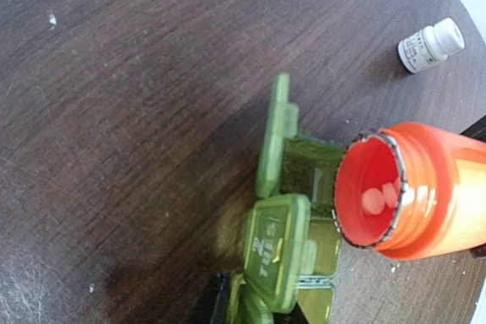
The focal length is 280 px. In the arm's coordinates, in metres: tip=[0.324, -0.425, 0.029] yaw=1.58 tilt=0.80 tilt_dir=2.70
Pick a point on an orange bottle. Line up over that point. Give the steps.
Orange bottle: at (448, 178)
Spot straight below the gripper: (229, 276)
Offset right in the image ≈ 0.045 m
Offset up in the image ≈ 0.034 m
Image right, in the arm's axes = (cos(yaw), sin(yaw)) = (cos(1.58), sin(1.58)) = (-0.009, 1.000)
Image up, in the arm's axes = (-sin(yaw), cos(yaw)) = (-1.000, -0.009)
Move = offset right × image right + offset up × image up = 0.045 × (-0.009, 1.000) + 0.034 × (-1.000, -0.009) = (-0.034, 0.045) m
Target = tip + move = (0.324, -0.425) + (-0.034, 0.045) = (0.290, -0.380) m
Distance to move = √((-0.034)² + 0.045²) = 0.056 m
Already lined up (within 0.02 m)? 0.056 ≥ 0.02, so no
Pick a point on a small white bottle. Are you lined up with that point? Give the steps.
Small white bottle: at (429, 45)
Spot straight below the gripper: (229, 276)
Offset right in the image ≈ 0.140 m
Offset up in the image ≈ 0.139 m
Image right, in the arm's axes = (cos(yaw), sin(yaw)) = (cos(1.58), sin(1.58)) = (-0.009, 1.000)
Image up, in the arm's axes = (-sin(yaw), cos(yaw)) = (-1.000, -0.009)
Move = offset right × image right + offset up × image up = 0.140 × (-0.009, 1.000) + 0.139 × (-1.000, -0.009) = (-0.140, 0.139) m
Target = tip + move = (0.324, -0.425) + (-0.140, 0.139) = (0.184, -0.286) m
Distance to move = √((-0.140)² + 0.139²) = 0.197 m
Lined up (within 0.02 m)? 0.197 ≥ 0.02, so no
